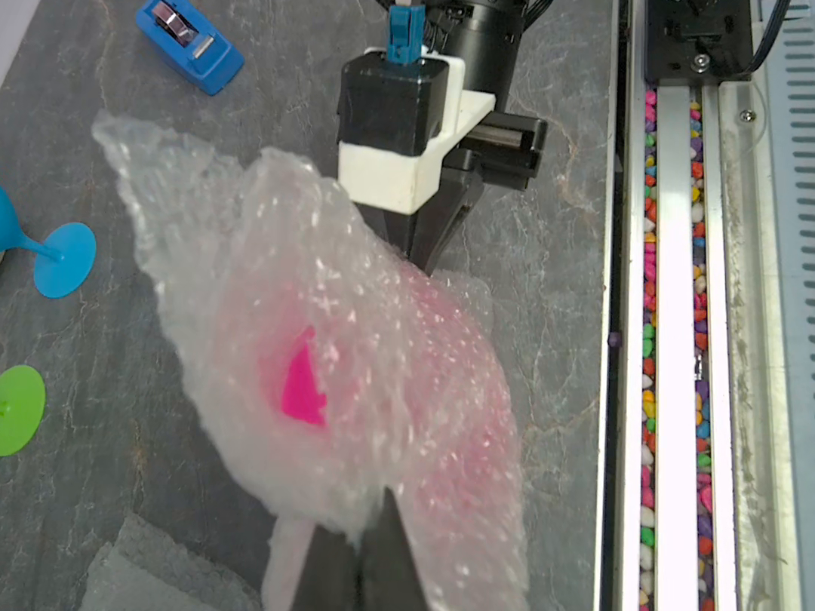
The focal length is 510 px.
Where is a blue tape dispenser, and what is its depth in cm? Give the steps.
Location: (177, 27)
Edge pixels: (147, 0), (228, 81)
Size in the image = √((228 - 147)² + (81 - 0)²) = 115 px
Physical size ≈ 11.4 cm
Distance = focal length · physical size / size in the image = 510 · 11.4 / 115 = 50.6 cm
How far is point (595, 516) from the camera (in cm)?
31.3
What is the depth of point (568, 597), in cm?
30.2
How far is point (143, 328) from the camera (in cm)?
45.6
